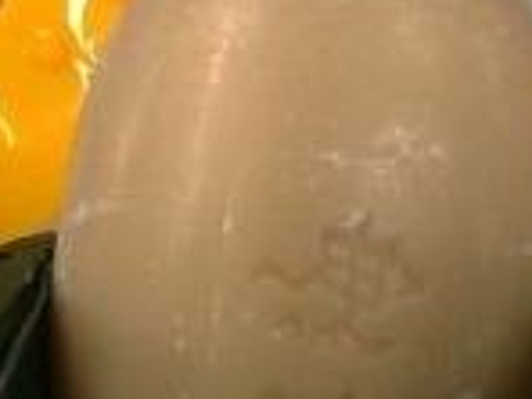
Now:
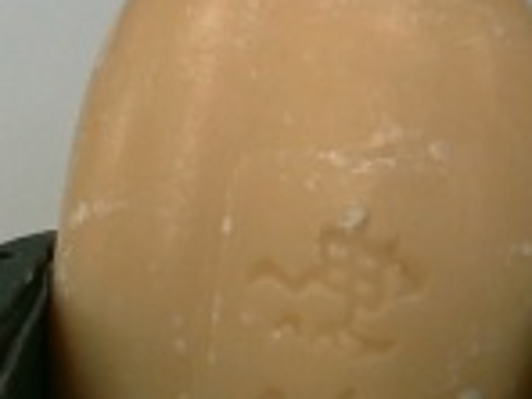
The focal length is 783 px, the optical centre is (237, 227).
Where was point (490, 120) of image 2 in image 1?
moved
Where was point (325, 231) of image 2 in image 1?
moved
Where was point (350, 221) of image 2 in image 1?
moved
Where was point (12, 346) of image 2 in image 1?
on the gripper
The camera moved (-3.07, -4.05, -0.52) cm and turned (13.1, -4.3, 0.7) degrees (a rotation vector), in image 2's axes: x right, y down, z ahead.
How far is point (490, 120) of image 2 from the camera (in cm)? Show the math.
Same point in image 1: it moved, so can't triangulate
Depth by eye ≈ 7.8 cm
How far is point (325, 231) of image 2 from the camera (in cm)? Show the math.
Same point in image 1: it moved, so can't triangulate
Depth by eye ≈ 7.4 cm
